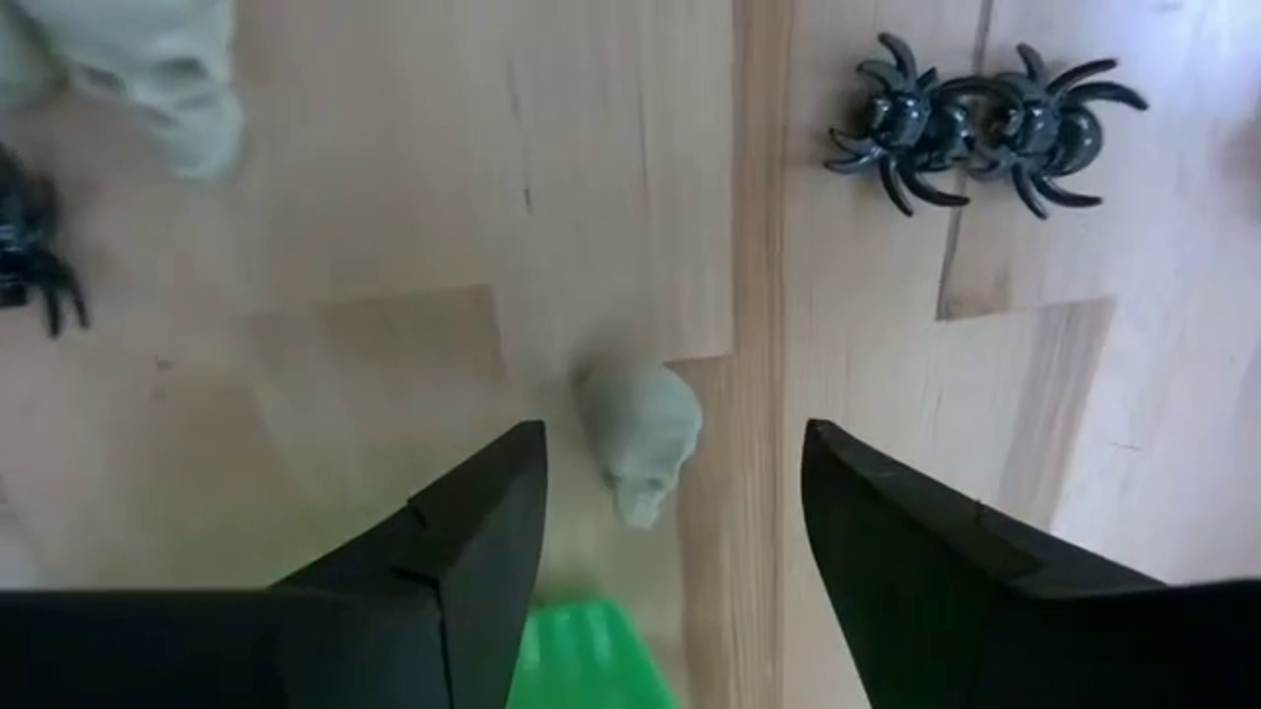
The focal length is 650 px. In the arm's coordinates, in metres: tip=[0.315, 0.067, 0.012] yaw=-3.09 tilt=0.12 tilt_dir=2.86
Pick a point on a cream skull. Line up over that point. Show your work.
Cream skull: pixel (641, 434)
Spot straight below the gripper: (677, 427)
Offset right in the picture: about -0.007 m
Offset up in the picture: about -0.001 m
Picture right, in the arm's axes = (cos(yaw), sin(yaw)) = (cos(-3.09), sin(-3.09)) = (-0.999, -0.052)
Picture up, in the arm's axes = (-sin(yaw), cos(yaw)) = (0.052, -0.999)
Move = offset right * picture right + offset up * picture up = -0.007 * (-0.999, -0.052) + (-0.001) * (0.052, -0.999) = (0.007, 0.001) m
Target = tip + move = (0.315, 0.067) + (0.007, 0.001) = (0.322, 0.068) m
Length of the move = sqrt(0.007^2 + 0.001^2) = 0.007 m
Lined up before the move (within 0.02 m)? 0.007 < 0.02, so yes
